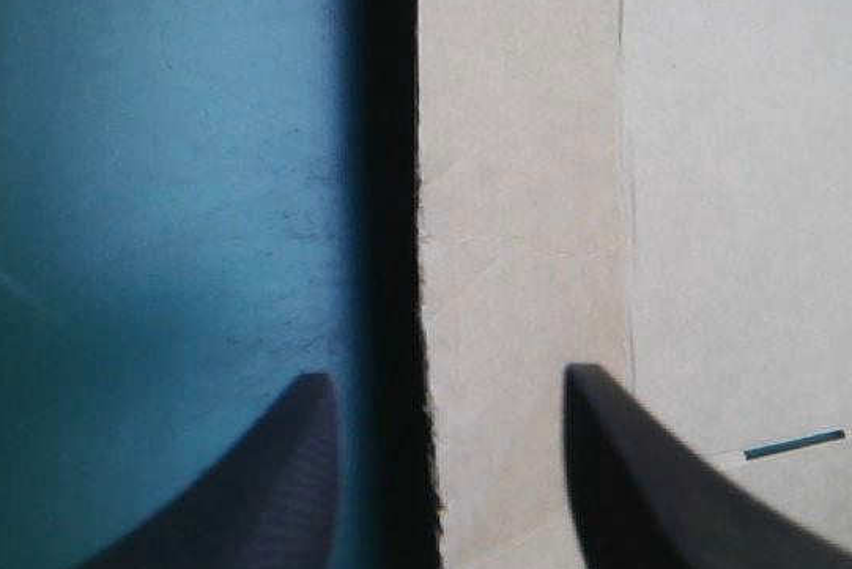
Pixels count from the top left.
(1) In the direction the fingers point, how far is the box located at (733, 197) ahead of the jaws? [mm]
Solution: The axial distance from the jaws to the box located at (733, 197) is 189 millimeters.
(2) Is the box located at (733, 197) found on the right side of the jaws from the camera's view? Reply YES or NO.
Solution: YES.
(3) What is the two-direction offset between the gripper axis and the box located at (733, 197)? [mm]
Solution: To line the gripper up with the box located at (733, 197) in its own frame, it should move 114 millimeters right and 28 millimeters down.
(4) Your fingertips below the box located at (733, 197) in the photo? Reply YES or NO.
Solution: YES.
